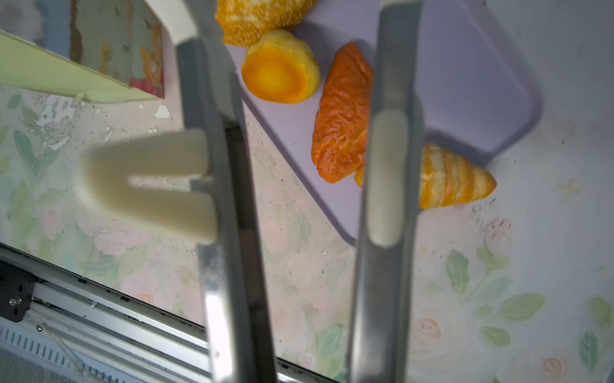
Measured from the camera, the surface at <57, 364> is 0.38 m away.
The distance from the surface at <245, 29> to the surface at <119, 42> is 0.13 m.
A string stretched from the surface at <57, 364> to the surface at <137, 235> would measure 0.23 m.
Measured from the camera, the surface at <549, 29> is 0.29 m away.
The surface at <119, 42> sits 0.26 m from the camera.
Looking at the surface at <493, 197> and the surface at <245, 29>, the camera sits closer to the surface at <245, 29>.
